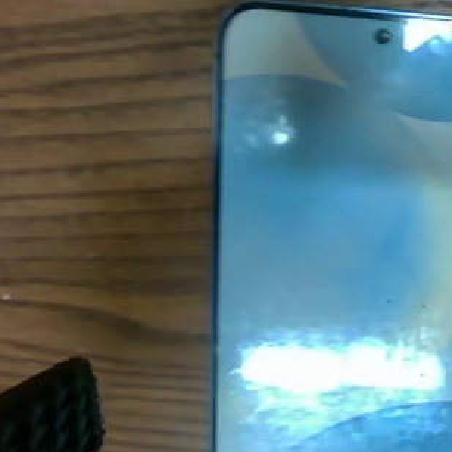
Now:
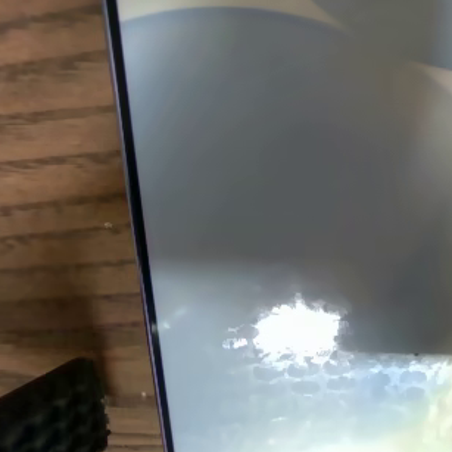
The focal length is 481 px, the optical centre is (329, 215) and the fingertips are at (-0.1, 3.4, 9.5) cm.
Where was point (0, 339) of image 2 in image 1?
[100, 285]
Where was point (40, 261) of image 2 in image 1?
[138, 229]
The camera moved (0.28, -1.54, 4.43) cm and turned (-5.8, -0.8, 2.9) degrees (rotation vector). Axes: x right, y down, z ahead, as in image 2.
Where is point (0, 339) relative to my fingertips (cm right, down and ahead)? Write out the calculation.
Match in image 1: (100, 285)
Lens distortion: small
Without the rotation = (100, 285) rotated by (5.8, 0.8, -2.9) degrees = (113, 247)
Parallax in x = 113 - 0 = 113 px
Pixels from centre = 113 - 329 = -216 px
Depth = (focal length * move right - pixels from centre * move ahead) / parallax = (481 * 0.28 - (-216) * 4.43) / 113 = (134.68 - (-956.88)) / 113 = 1091.56 / 113 = 9.7 cm
Right of the camera = (x - centre x) * depth / focal length = (0 - 329) * 9.7 / 481 = -6.6 cm
Down from the camera = (y - centre y) * depth / focal length = (339 - 215) * 9.7 / 481 = 2.5 cm
Offset = (right, down, depth) - fingertips = (-6.6, 2.5, 9.7) - (-0.1, 3.4, 9.5) = (-6.5, -0.9, 0.2) cm
Between the fingers? no
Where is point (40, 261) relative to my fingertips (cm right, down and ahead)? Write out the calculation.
Match in image 1: (138, 229)
Lens distortion: small
Without the rotation = (138, 229) rotated by (5.8, 0.8, -2.9) degrees = (145, 190)
Parallax in x = 145 - 40 = 105 px
Pixels from centre = 145 - 329 = -184 px
Depth = (focal length * move right - pixels from centre * move ahead) / parallax = (481 * 0.28 - (-184) * 4.43) / 105 = (134.68 - (-815.12)) / 105 = 949.8 / 105 = 9.0 cm
Right of the camera = (x - centre x) * depth / focal length = (40 - 329) * 9.0 / 481 = -5.4 cm
Down from the camera = (y - centre y) * depth / focal length = (261 - 215) * 9.0 / 481 = 0.9 cm
Offset = (right, down, depth) - fingertips = (-5.4, 0.9, 9.0) - (-0.1, 3.4, 9.5) = (-5.3, -2.5, -0.5) cm
Between the fingers? no
